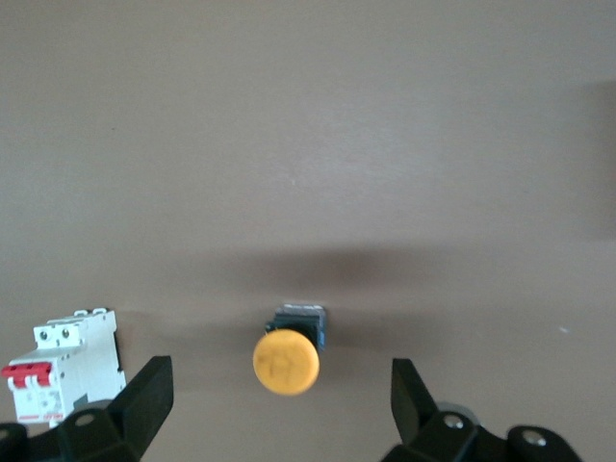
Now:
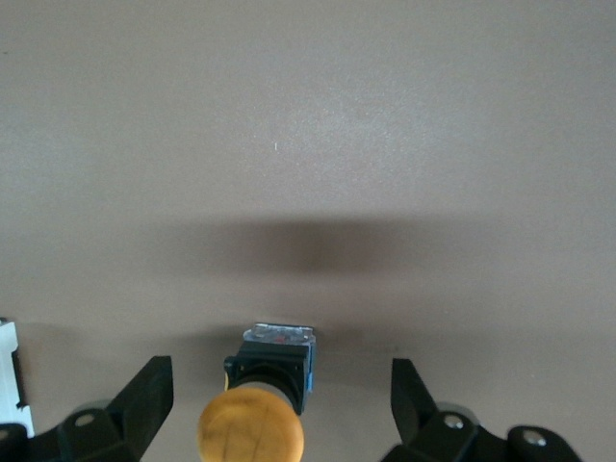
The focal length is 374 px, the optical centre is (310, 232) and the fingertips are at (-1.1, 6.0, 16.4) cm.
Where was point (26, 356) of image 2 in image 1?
[122, 335]
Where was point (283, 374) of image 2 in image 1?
[304, 329]
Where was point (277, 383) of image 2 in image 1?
[301, 332]
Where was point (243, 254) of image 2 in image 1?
[272, 273]
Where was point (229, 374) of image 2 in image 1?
[268, 332]
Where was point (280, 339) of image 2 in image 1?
[301, 312]
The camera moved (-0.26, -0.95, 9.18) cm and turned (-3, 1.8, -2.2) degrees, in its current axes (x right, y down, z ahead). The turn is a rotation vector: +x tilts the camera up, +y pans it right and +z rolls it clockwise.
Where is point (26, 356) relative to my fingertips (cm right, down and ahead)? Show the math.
Match in image 1: (122, 335)
Lens distortion: small
Without the rotation = (122, 335) rotated by (3, -1.8, 2.2) degrees = (106, 308)
Disparity in x = 106 − 26 = 80 px
Pixels from centre = 106 − 310 = -204 px
Depth = (focal length × move right − pixels from centre × move ahead) / disparity = (374 × (-0.26) − (-204) × 9.18) / 80 = (-97.24 − (-1872.72)) / 80 = 1775.48 / 80 = 22.2 cm
Right of the camera ≈ -17.1 cm
Down from the camera ≈ 7.4 cm
Offset = (right, down, depth) − fingertips = (-17.1, 7.4, 22.2) − (-1.1, 6.0, 16.4) = (-16.0, 1.4, 5.8) cm
Would closing now pinch that exact spot? no
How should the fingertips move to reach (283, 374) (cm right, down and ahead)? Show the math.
Match in image 1: (304, 329)
Lens distortion: small
Without the rotation = (304, 329) rotated by (3, -1.8, 2.2) degrees = (289, 308)
Disparity in y = 308 − 374 = -66 px
Pixels from centre = 308 − 232 = 76 px
Depth = (focal length × move down − pixels from centre × move ahead) / disparity = (374 × (-0.95) − 76 × 9.18) / (-66) = (-355.3 − 697.68) / (-66) = -1052.98 / (-66) = 16.0 cm
Right of the camera = (x − centre x) × depth / focal length = (283 − 310) × 16.0 / 374 = -1.2 cm
Down from the camera = (y − centre y) × depth / focal length = (374 − 232) × 16.0 / 374 = 6.1 cm
Offset = (right, down, depth) − fingertips = (-1.2, 6.1, 16.0) − (-1.1, 6.0, 16.4) = (-0.1, 0.1, -0.4) cm
Would closing now pinch that exact spot? yes
